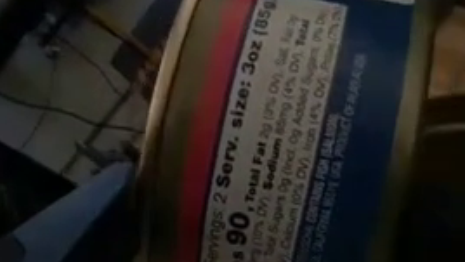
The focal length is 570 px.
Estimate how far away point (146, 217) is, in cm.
9.5
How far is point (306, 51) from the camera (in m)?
0.090
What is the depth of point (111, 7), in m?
3.184
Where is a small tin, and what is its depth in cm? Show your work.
Position in the image: (292, 84)
Endpoints: (152, 111), (409, 162)
Apparent span = sqrt((409 - 152)**2 + (162 - 111)**2) = 262 px
Real span ~ 4.1 cm
Distance = focal length * real span / apparent span = 570 * 4.1 / 262 = 8.9 cm
